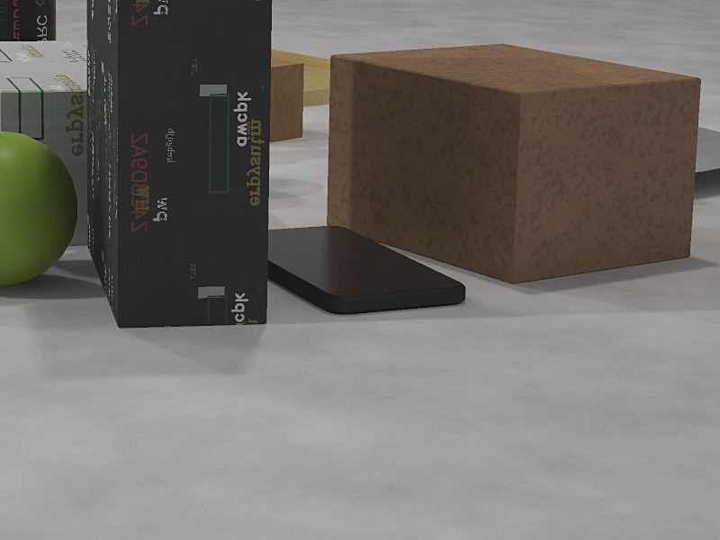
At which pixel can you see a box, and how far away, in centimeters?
(513,158), 94.5 centimeters

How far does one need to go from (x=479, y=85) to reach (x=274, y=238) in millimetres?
127

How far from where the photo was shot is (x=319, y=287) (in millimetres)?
906

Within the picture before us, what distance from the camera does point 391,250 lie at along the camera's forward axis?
982mm

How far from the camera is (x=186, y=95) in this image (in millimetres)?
844

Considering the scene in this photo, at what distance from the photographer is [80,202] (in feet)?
3.307

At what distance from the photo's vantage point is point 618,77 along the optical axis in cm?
99.4

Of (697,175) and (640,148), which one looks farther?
(697,175)

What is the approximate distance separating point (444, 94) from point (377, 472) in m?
0.330

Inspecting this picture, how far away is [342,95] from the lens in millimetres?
1048

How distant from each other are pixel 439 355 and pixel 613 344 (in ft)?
0.251

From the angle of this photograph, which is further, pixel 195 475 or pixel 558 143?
pixel 558 143

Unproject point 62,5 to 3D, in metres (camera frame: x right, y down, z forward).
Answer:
(-0.300, -0.267, 2.095)

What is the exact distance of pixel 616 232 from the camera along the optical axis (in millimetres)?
989

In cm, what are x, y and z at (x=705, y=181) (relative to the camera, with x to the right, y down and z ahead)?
(20.4, -5.2, 122.7)

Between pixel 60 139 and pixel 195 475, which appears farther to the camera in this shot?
pixel 60 139

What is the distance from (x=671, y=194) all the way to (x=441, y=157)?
0.377 feet

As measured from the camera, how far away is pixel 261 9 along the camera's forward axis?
2.765 feet
